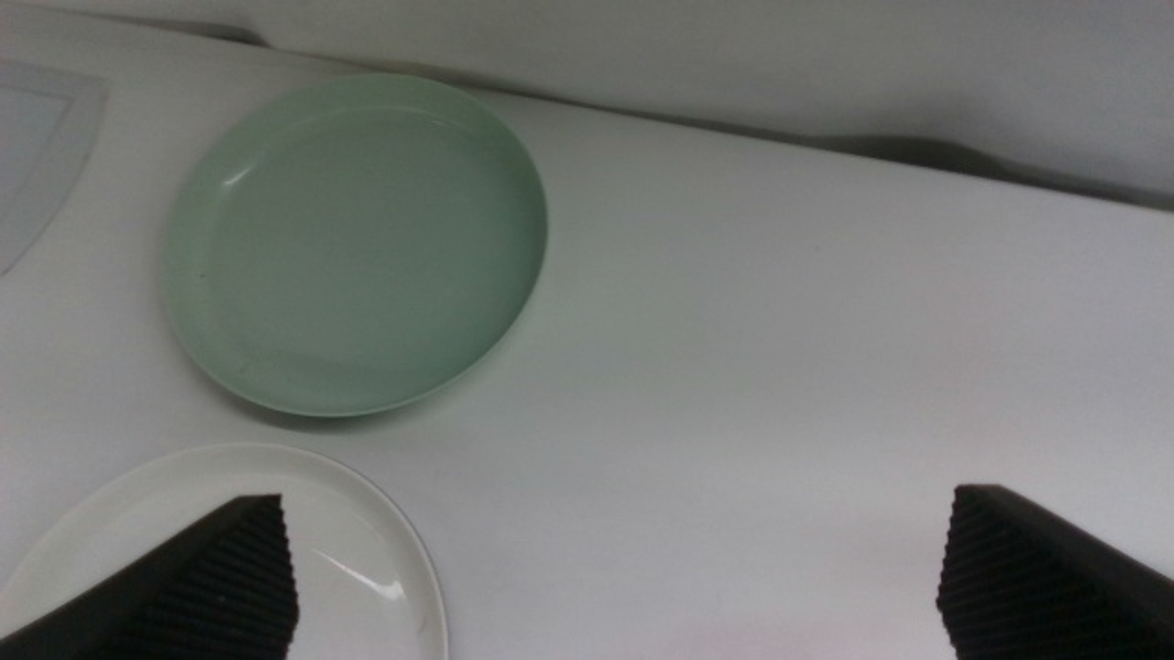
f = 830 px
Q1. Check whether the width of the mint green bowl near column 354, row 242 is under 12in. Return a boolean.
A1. True

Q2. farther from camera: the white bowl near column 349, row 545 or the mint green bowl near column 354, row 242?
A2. The mint green bowl, I'd say.

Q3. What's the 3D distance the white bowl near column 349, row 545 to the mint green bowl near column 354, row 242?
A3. About 160mm.

